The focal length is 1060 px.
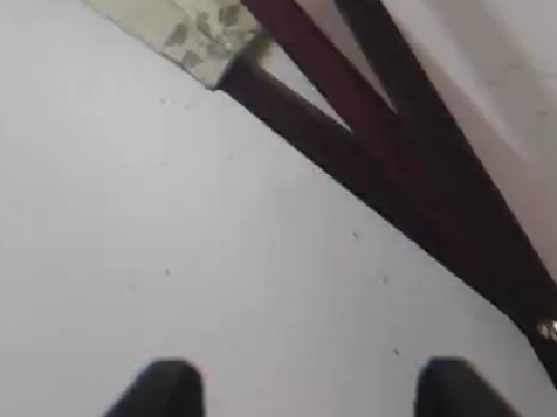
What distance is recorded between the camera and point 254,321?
0.286m

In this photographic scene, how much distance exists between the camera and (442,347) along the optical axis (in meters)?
0.262

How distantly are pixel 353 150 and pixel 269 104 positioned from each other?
2.8cm

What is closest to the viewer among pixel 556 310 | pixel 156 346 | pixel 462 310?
pixel 556 310

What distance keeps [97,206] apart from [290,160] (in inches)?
2.46

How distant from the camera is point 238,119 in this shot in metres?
0.290

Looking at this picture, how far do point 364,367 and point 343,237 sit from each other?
33mm

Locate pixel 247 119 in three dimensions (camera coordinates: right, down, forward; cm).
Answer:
(-0.8, -2.4, 28.9)

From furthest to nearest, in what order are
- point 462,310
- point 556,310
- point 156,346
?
point 156,346 > point 462,310 > point 556,310

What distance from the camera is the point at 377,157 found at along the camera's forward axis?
0.837ft

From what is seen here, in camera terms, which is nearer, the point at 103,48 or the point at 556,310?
the point at 556,310

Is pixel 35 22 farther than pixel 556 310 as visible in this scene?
Yes

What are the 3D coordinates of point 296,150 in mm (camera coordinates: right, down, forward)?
(5, -16, 282)

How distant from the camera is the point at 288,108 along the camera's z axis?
28.1 cm

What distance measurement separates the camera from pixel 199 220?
294 mm

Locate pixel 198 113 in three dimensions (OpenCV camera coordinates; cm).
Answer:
(-2.2, -2.6, 29.6)

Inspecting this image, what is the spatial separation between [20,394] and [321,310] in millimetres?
101

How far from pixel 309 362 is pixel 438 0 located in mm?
98

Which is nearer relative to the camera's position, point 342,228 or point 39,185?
point 342,228

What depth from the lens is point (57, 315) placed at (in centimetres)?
31.4

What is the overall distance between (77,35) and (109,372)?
98 mm

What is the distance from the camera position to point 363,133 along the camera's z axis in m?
0.255

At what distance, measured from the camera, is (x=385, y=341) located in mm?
269
